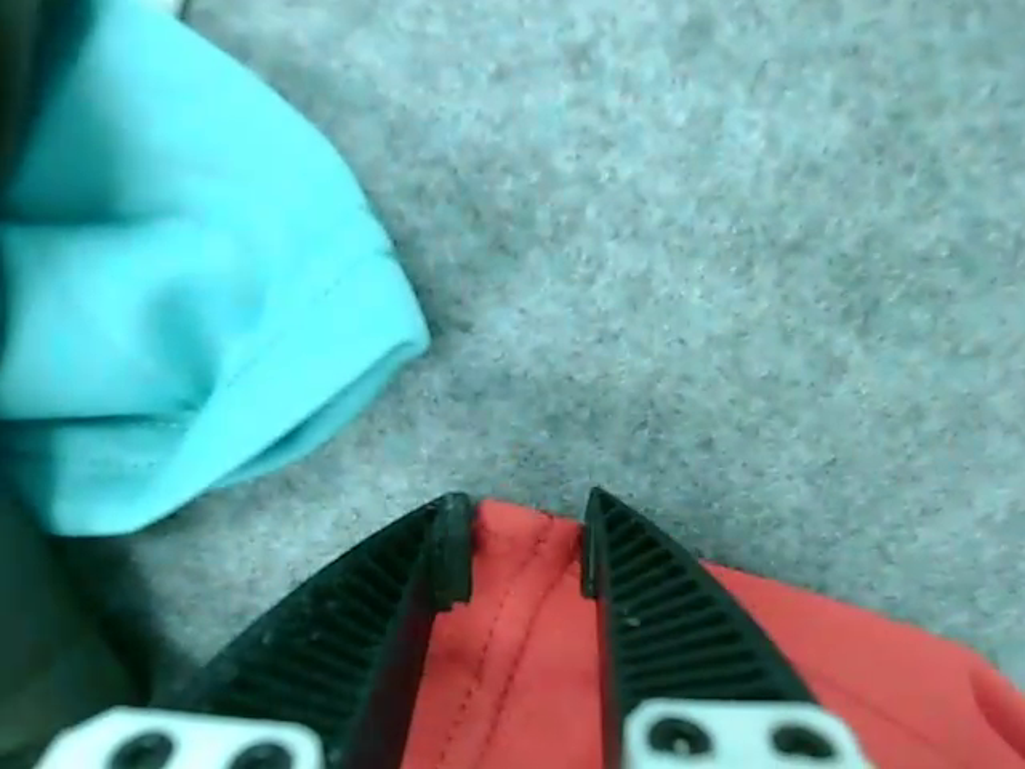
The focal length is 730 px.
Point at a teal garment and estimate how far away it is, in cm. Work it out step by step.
Location: (212, 308)
Edges: (69, 66), (251, 476)
Size in the image = √((251 − 69)² + (476 − 66)²) = 449 px
Physical size ≈ 6.1 cm
Depth = focal length × physical size ÷ size in the image = 730 × 6.1 ÷ 449 = 9.9 cm
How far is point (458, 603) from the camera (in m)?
0.119
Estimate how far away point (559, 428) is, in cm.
12.2
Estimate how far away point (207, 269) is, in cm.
10.4
